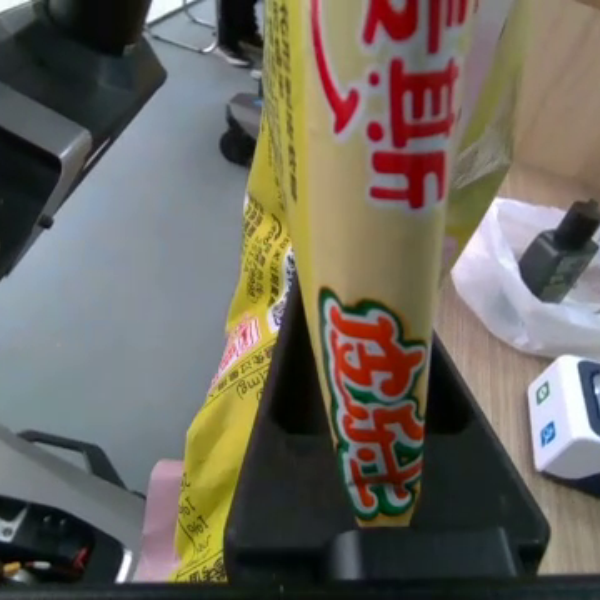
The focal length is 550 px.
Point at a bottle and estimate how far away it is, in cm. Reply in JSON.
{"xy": [555, 259], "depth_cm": 50.9}
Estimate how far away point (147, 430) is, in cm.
120.2
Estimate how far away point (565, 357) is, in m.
0.458
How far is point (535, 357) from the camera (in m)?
0.533
